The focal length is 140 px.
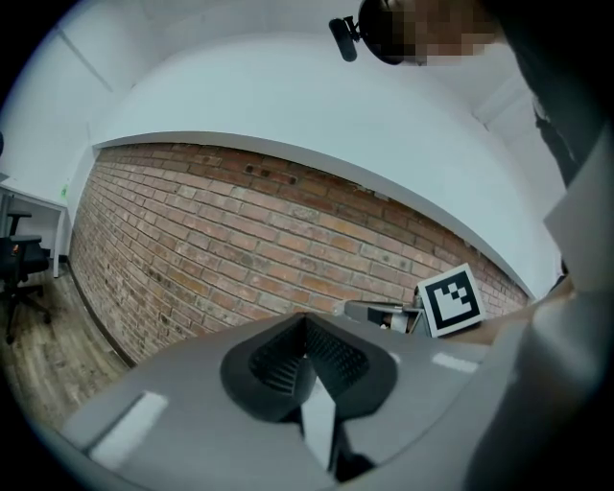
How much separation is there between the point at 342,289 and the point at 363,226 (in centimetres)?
24.6

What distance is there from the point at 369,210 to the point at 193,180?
30.41 inches

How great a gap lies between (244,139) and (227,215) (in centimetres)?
28.8

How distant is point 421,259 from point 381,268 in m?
0.210

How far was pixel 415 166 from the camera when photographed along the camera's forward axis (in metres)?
0.415

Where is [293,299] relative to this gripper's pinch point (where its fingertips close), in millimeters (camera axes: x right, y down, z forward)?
(-53, 141, 382)

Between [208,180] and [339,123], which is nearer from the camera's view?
[339,123]

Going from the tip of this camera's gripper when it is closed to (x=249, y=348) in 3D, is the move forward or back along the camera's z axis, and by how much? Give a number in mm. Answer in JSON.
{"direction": "back", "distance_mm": 54}

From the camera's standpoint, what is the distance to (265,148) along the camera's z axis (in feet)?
1.505

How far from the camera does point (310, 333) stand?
0.317ft

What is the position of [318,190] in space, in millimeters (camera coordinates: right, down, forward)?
(50, -210, 539)

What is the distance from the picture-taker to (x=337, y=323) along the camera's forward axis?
8.6cm

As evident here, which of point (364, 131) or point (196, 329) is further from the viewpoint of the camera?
point (196, 329)

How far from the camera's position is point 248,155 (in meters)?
0.544

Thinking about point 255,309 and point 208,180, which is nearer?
point 255,309

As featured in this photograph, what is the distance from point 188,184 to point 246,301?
57.3cm

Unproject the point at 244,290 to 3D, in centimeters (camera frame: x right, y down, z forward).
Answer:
(-22.2, 16.4, 48.8)

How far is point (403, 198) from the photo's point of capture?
1.540 feet

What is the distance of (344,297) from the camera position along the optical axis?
49.9 centimetres

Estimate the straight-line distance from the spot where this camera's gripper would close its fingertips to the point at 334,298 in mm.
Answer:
423

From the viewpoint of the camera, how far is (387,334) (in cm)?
6.7

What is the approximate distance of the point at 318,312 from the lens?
0.488m

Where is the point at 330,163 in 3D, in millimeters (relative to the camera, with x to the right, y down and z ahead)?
(82, -271, 444)

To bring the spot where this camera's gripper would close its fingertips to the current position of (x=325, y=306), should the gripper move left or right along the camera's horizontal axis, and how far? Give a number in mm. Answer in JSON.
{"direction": "right", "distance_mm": 62}

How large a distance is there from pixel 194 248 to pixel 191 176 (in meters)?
0.338
